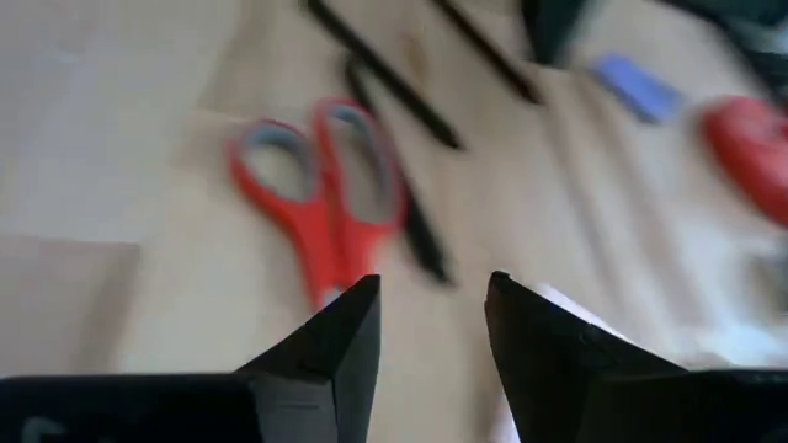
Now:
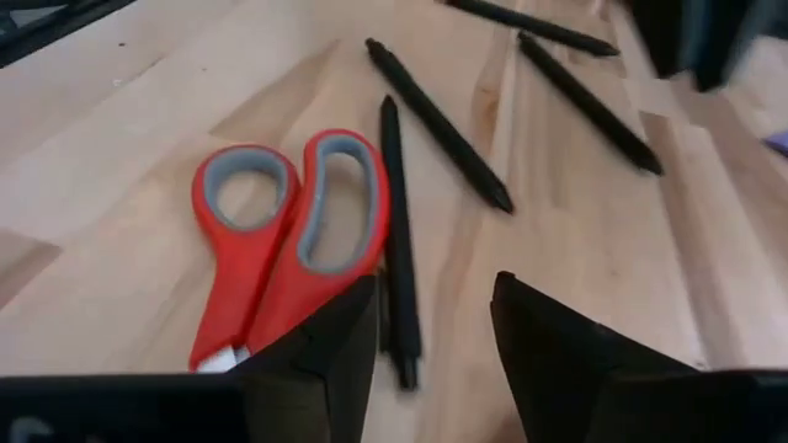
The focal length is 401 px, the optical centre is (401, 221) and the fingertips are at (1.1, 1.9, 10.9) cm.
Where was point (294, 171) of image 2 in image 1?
[309, 141]
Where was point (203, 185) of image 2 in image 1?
[246, 165]
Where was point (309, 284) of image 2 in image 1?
[367, 233]
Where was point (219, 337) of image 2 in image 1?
[326, 281]
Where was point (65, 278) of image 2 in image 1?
[165, 271]
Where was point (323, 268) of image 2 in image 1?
[369, 219]
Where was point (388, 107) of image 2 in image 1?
[348, 63]
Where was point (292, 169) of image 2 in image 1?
[306, 139]
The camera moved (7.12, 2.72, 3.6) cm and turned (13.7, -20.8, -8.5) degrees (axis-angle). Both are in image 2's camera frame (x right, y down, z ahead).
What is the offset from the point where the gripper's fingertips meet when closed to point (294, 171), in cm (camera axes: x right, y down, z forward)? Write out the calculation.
Match in image 1: (309, 141)
Lens distortion: small
With the camera's turn undone = (309, 141) rotated by (-13.7, 20.8, 8.5) degrees = (462, 237)
Disparity in x = 462 - 294 = 168 px
Pixels from centre = 462 - 401 = 61 px
Depth = (focal length · move right - pixels from centre · move ahead) / disparity = (401 · 7.12 - 61 · 3.6) / 168 = (2855.12 - 219.6) / 168 = 2635.52 / 168 = 15.7 cm
Right of the camera = (x - centre x) · depth / focal length = (294 - 401) · 15.7 / 401 = -4.2 cm
Down from the camera = (y - centre y) · depth / focal length = (171 - 221) · 15.7 / 401 = -2.0 cm
From the fingertips = (right, down, depth) - fingertips = (-4.2, -2.0, 15.7) - (1.1, 1.9, 10.9) = (-5.3, -3.9, 4.8) cm
Would closing now pinch that exact spot? no
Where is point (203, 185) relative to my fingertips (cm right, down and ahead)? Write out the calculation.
Match in image 1: (246, 165)
Lens distortion: small
With the camera's turn undone = (246, 165) rotated by (-13.7, 20.8, 8.5) degrees = (402, 252)
Disparity in x = 402 - 203 = 199 px
Pixels from centre = 402 - 401 = 1 px
Depth = (focal length · move right - pixels from centre · move ahead) / disparity = (401 · 7.12 - 1 · 3.6) / 199 = (2855.12 - 3.6) / 199 = 2851.52 / 199 = 14.3 cm
Right of the camera = (x - centre x) · depth / focal length = (203 - 401) · 14.3 / 401 = -7.1 cm
Down from the camera = (y - centre y) · depth / focal length = (185 - 221) · 14.3 / 401 = -1.3 cm
From the fingertips = (right, down, depth) - fingertips = (-7.1, -1.3, 14.3) - (1.1, 1.9, 10.9) = (-8.2, -3.2, 3.4) cm
Would closing now pinch that exact spot? no
